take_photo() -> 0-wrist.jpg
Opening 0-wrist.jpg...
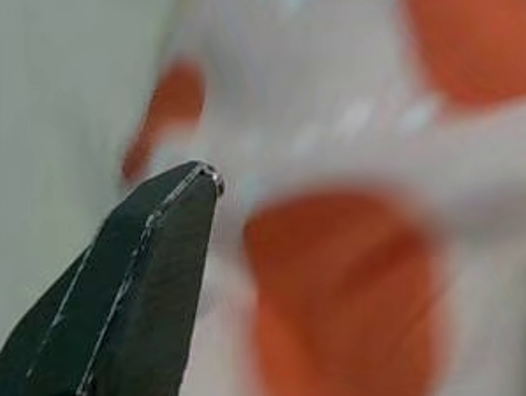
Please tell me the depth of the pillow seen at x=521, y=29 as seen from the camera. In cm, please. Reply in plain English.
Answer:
The camera is separated from the pillow seen at x=521, y=29 by 16.6cm.
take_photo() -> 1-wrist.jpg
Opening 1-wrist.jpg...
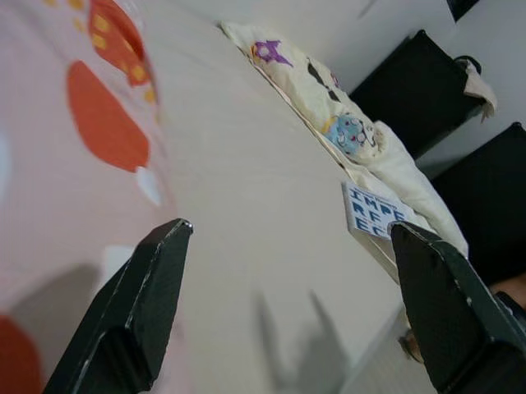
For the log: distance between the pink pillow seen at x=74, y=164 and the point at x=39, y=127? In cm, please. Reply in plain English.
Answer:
Between the pink pillow seen at x=74, y=164 and the point at x=39, y=127, the distance is 2.1cm.
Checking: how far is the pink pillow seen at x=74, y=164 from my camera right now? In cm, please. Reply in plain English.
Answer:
Along the camera's viewing axis, the pink pillow seen at x=74, y=164 is 15.2cm out.
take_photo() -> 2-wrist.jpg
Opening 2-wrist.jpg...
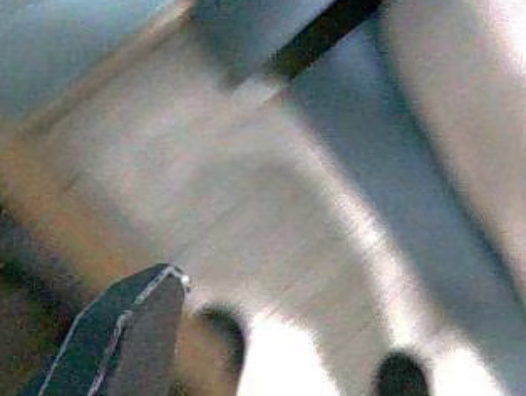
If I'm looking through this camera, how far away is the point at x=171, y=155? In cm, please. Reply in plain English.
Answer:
The point at x=171, y=155 lies at roughly 80.6cm from the camera.
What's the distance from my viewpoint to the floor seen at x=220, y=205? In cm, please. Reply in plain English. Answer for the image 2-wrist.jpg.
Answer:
Seen from the camera, the floor seen at x=220, y=205 lies at a depth of 81.5cm.
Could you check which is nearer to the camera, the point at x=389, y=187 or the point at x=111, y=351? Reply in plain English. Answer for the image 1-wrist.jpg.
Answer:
Comparing how far the point at x=389, y=187 and the point at x=111, y=351 are from the camera, the nearer is the point at x=111, y=351.
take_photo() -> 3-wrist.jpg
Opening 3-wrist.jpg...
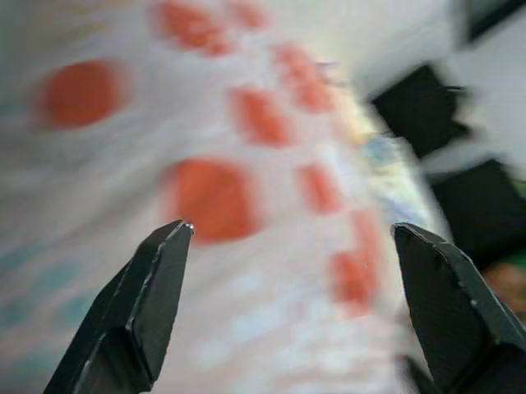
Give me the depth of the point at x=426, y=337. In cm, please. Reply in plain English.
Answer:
Measured from the camera, the point at x=426, y=337 is 8.8cm away.
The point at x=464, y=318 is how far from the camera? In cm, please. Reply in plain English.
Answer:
The range from the camera to the point at x=464, y=318 is 7.2cm.
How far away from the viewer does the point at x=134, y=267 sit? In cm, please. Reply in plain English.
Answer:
Relative to the camera, the point at x=134, y=267 sits at a depth of 8.0cm.
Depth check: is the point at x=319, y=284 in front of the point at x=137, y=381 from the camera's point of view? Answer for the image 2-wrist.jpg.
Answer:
no
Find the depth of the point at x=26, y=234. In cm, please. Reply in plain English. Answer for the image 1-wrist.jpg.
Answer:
In camera coordinates, the point at x=26, y=234 has a depth of 11.8cm.
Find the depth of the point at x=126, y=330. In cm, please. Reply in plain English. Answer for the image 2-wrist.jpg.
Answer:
Along the camera's viewing axis, the point at x=126, y=330 is 8.6cm out.
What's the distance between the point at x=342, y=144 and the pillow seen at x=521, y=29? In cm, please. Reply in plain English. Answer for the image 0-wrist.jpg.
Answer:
From the point at x=342, y=144 to the pillow seen at x=521, y=29 it is 5.3cm.
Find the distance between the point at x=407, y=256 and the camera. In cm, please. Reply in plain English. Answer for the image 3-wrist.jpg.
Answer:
From the lens, the point at x=407, y=256 is about 10.4cm away.
